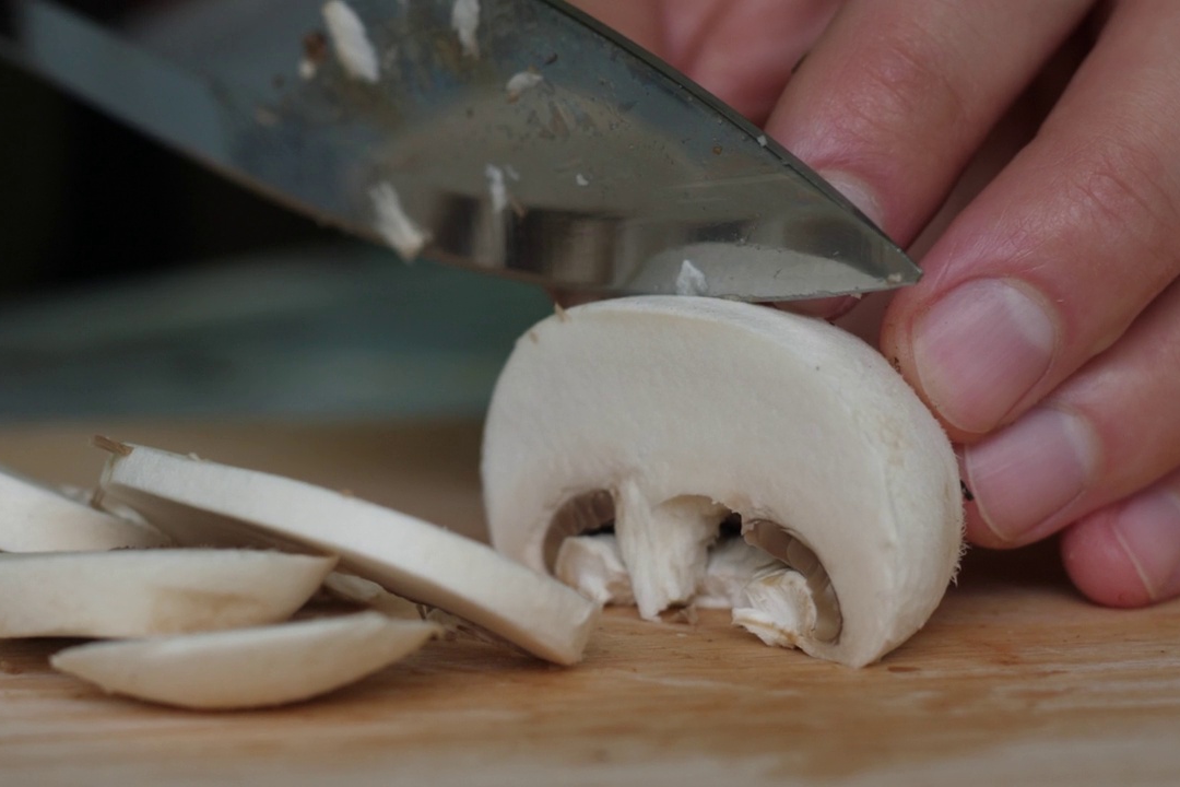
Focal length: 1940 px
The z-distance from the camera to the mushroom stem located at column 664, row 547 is 17.1 centimeters.
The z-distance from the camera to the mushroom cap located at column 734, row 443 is 16.2 centimeters.
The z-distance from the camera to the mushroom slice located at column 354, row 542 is 14.3 centimeters.
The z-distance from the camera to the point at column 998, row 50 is 17.4 centimeters.
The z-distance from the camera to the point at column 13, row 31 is 22.2 centimeters.
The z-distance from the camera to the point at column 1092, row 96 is 16.9 centimeters.
